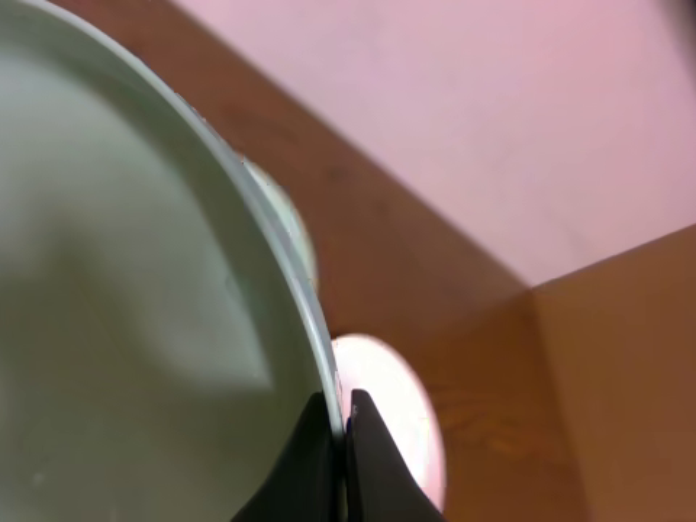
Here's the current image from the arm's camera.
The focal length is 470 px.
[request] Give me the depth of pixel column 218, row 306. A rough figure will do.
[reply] It's about 0.10 metres away.
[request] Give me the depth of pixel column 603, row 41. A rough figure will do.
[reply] It's about 0.52 metres away.
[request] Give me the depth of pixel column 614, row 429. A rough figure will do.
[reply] It's about 0.72 metres away.
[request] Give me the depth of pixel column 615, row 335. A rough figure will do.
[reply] It's about 0.77 metres away.
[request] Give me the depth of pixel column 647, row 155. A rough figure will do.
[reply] It's about 0.65 metres away.
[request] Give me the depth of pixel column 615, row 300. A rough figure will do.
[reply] It's about 0.79 metres away.
